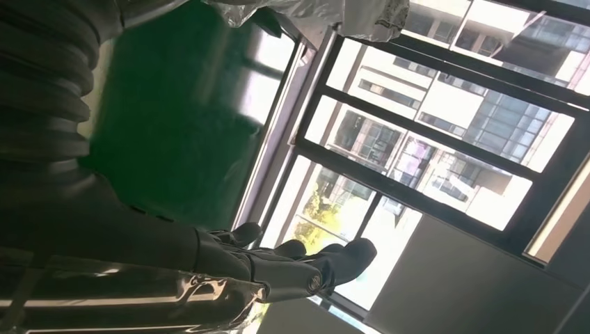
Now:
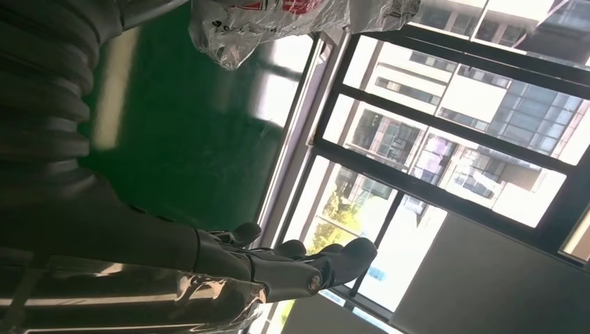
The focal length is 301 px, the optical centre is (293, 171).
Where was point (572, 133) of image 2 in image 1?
[541, 141]
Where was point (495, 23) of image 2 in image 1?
[474, 33]
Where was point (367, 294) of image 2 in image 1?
[343, 293]
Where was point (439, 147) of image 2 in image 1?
[418, 151]
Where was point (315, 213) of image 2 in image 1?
[295, 212]
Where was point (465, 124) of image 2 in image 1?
[444, 129]
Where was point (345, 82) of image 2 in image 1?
[328, 83]
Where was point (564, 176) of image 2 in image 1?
[531, 182]
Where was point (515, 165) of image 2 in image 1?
[489, 171]
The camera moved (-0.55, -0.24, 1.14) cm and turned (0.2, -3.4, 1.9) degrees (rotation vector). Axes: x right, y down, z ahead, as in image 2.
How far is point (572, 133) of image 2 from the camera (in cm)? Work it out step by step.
Match in image 1: (541, 141)
Lens distortion: small
With the camera's turn undone = (541, 141) rotated by (-0.2, 3.4, -1.9) degrees = (571, 132)
Parallax in x = 571 - 572 = -1 px, too small to triangulate
Estimated depth: about 238.3 cm
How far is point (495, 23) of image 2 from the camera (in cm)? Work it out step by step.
Match in image 1: (474, 33)
Lens distortion: small
With the camera's turn undone = (474, 33) rotated by (-0.2, 3.4, -1.9) degrees = (494, 23)
Parallax in x = 494 - 495 = -1 px, too small to triangulate
Estimated depth: about 254.5 cm
